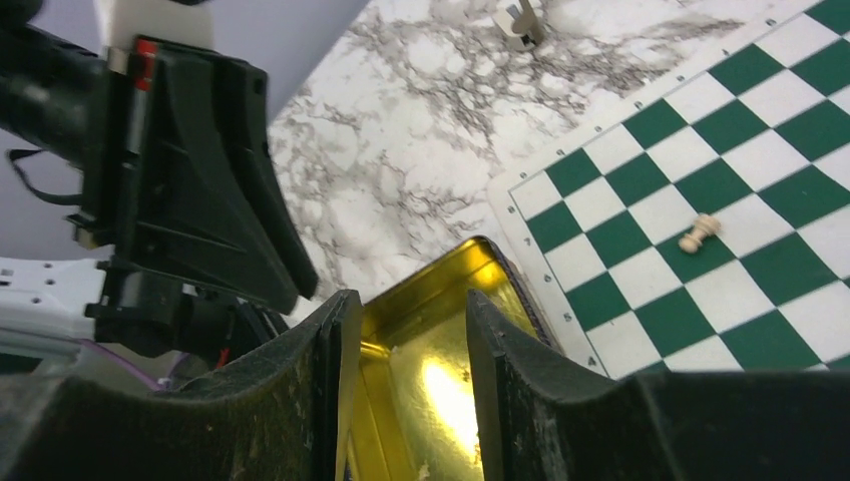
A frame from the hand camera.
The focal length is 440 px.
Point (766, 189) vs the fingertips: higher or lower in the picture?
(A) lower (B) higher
B
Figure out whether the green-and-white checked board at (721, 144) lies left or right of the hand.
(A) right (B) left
A
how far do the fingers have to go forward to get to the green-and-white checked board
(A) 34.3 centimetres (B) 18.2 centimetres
B
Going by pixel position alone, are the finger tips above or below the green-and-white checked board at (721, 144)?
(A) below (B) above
A
